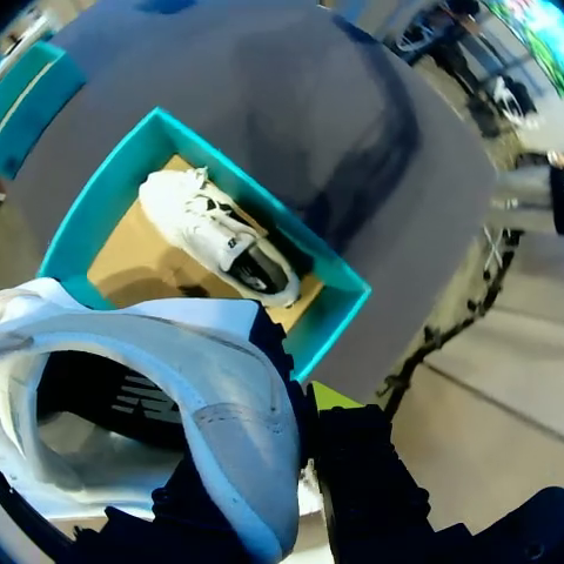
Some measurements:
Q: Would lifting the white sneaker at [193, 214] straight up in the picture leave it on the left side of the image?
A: yes
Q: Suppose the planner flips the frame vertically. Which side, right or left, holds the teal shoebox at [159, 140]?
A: left
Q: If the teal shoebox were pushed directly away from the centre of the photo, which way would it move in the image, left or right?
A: left
